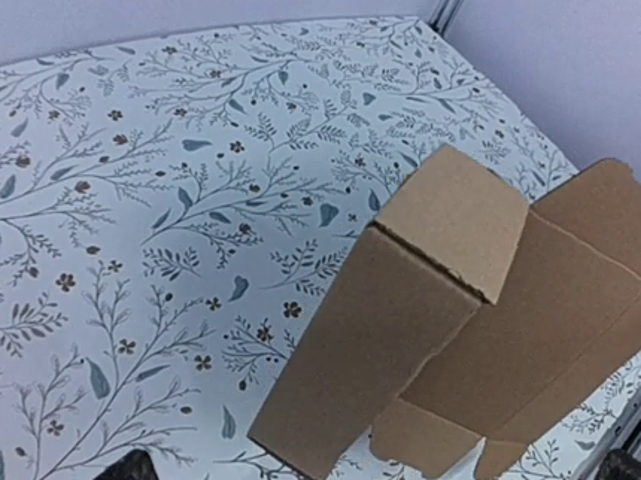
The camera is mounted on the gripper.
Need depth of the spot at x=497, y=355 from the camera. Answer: 280 mm, roughly.
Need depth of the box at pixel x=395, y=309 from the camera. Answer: 195 mm, roughly.
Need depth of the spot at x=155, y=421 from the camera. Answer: 352 mm, roughly.
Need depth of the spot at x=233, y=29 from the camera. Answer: 682 mm, roughly.
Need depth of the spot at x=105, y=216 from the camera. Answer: 443 mm, roughly.
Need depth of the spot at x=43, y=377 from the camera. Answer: 343 mm, roughly.
